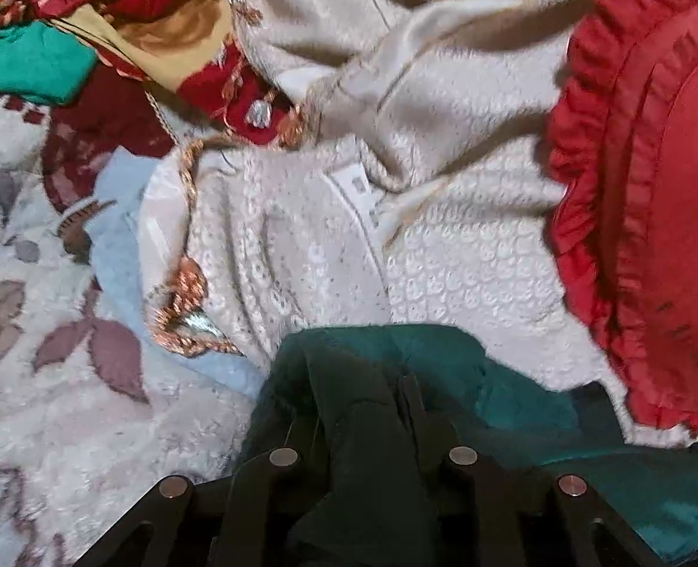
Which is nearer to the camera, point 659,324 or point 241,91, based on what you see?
point 659,324

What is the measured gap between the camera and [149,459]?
120mm

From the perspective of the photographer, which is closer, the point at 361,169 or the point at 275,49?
the point at 361,169

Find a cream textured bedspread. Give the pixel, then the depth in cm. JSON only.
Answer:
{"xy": [461, 271], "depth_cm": 23.6}

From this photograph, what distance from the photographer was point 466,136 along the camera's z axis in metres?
0.227

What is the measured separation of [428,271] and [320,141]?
133mm

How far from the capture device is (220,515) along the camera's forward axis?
0.065 meters

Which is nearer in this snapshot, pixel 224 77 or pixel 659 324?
pixel 659 324

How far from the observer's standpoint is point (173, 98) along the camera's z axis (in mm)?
302

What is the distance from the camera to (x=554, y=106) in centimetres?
21.3

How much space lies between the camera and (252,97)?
296mm

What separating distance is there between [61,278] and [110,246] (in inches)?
2.43

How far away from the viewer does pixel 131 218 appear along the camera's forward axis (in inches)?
6.87

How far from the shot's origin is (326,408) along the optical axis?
10.0cm

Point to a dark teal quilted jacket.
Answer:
(577, 459)

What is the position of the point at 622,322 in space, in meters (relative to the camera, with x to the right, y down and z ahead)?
(0.198, 0.026, 0.207)

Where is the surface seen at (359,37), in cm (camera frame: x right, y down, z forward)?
(0.6, -21.0, 25.6)

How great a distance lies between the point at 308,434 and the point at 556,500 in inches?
2.65

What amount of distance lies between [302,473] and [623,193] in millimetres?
226
